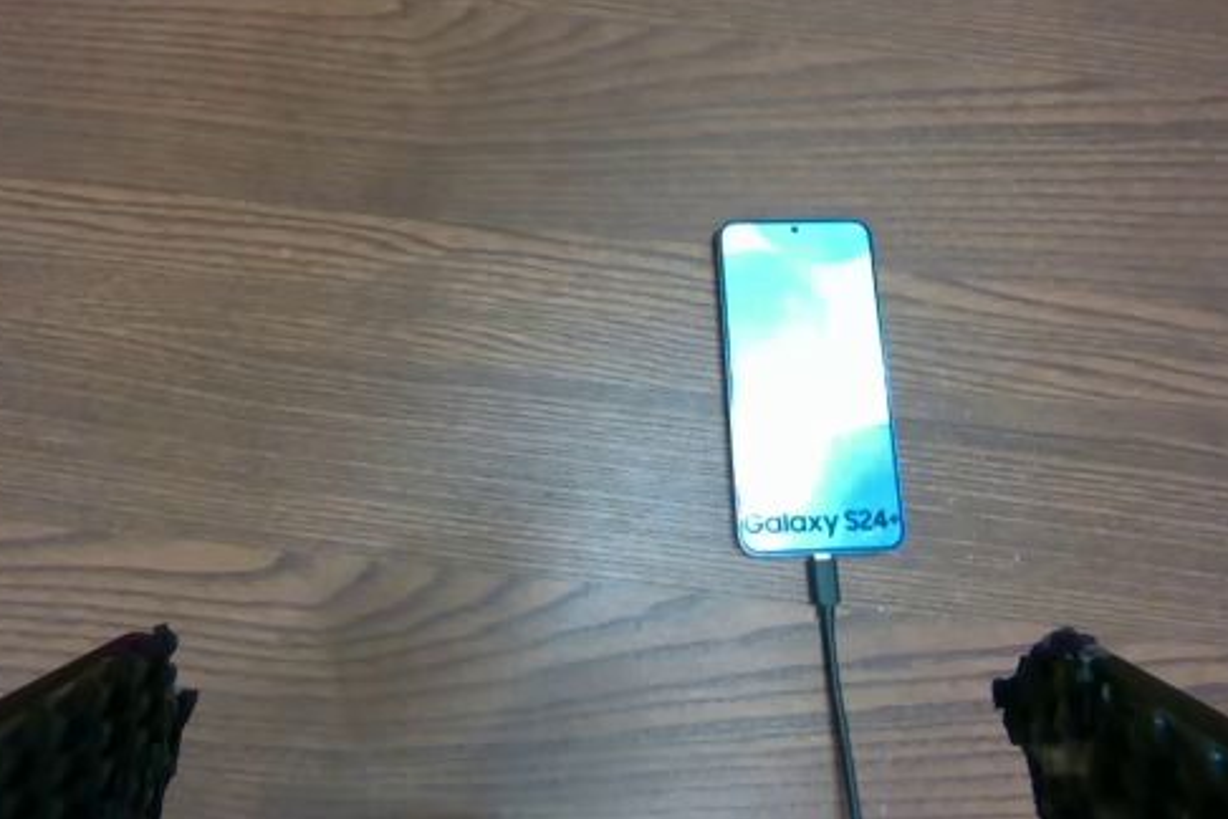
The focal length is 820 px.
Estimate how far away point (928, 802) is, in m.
0.350
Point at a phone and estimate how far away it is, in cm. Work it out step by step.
Location: (802, 312)
Opposite edges: (791, 222), (823, 552)
Span in the image = √((823 − 791)² + (552 − 222)²) = 332 px
True span ≈ 15.6 cm
Distance from the camera = focal length × true span ÷ span in the image = 820 × 15.6 ÷ 332 = 38.5 cm
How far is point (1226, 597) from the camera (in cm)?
37.4
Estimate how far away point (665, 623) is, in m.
0.362
